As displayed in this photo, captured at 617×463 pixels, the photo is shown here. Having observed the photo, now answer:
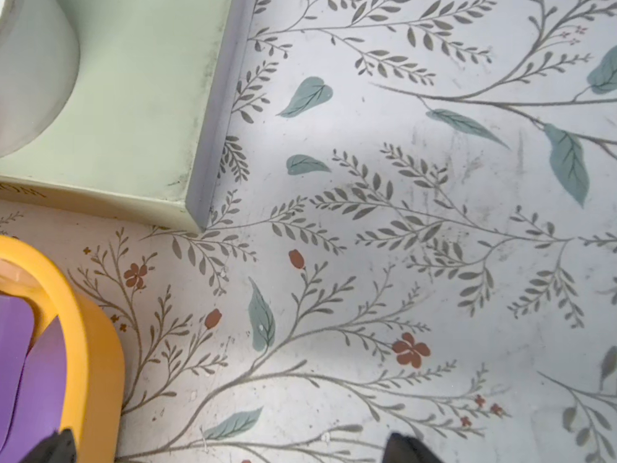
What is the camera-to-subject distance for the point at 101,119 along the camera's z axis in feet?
0.62

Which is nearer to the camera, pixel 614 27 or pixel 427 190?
pixel 427 190

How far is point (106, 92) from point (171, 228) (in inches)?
2.87

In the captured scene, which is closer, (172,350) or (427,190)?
(172,350)

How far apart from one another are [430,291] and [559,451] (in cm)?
7.4

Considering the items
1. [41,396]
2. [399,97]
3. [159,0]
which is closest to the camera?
[41,396]

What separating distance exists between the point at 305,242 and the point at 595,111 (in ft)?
0.51

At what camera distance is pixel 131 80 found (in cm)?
19.5

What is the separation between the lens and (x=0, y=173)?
185 mm

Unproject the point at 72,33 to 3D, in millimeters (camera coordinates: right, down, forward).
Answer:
(-124, -97, 198)

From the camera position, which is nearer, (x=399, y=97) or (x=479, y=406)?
(x=479, y=406)

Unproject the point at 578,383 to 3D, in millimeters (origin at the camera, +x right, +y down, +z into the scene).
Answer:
(109, 59, 198)

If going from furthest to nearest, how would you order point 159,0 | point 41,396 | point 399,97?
point 399,97, point 159,0, point 41,396

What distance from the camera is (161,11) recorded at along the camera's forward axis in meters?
0.21

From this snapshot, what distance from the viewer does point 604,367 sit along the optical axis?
7.87 inches

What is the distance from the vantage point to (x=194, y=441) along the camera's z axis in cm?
18.8

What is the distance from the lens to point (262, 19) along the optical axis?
25.4cm

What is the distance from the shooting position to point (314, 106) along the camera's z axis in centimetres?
23.7

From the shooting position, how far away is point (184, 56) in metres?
0.20

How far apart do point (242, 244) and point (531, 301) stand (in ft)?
0.44

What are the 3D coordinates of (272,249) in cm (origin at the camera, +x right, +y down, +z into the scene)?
(-2.0, 0.8, 21.4)

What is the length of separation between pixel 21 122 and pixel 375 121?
0.18 meters

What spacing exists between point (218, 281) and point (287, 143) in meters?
0.08
